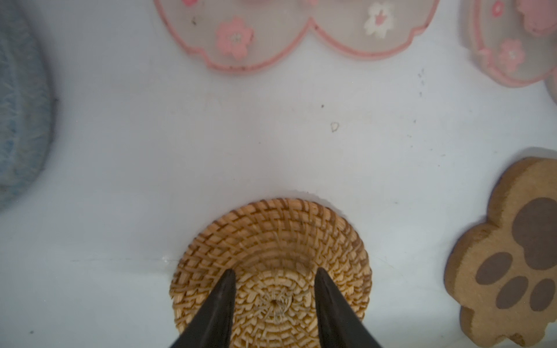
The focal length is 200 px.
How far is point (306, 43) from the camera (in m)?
0.08
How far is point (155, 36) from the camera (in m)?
0.08
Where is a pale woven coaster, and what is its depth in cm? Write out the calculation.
Location: (277, 238)
Edge pixels: (175, 273), (371, 273)
Span in pixels = 371 - 175 = 196 px
Real span: about 10.4 cm
Distance from the camera = focal length * real span / span in pixels = 200 * 10.4 / 196 = 10.6 cm
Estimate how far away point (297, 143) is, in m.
0.09
